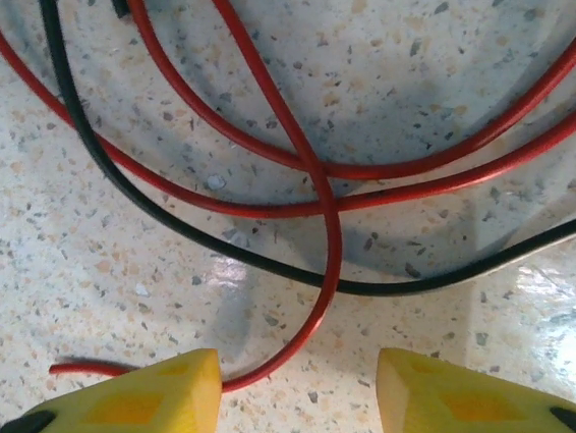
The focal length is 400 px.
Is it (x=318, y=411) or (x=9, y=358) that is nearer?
(x=318, y=411)

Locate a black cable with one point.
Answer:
(272,264)

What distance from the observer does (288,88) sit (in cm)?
8.8

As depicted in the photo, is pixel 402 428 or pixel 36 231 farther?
pixel 36 231

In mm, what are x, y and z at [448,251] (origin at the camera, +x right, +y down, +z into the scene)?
(35, 8, 87)

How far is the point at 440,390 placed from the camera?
70 millimetres

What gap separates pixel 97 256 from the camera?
115mm

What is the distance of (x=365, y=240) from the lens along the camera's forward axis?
0.092m

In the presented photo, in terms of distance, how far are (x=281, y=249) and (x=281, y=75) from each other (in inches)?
1.58

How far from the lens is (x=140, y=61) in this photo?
3.78 inches

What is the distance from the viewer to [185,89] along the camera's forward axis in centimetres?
9.1

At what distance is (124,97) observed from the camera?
100mm

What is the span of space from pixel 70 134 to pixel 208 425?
0.082m

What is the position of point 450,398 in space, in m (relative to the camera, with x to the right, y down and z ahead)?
(0.029, 0.033, 0.070)

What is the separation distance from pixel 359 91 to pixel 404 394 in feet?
0.199

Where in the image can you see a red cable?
(334, 250)

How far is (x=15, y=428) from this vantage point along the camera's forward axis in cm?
6.0

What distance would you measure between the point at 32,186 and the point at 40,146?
0.043 ft
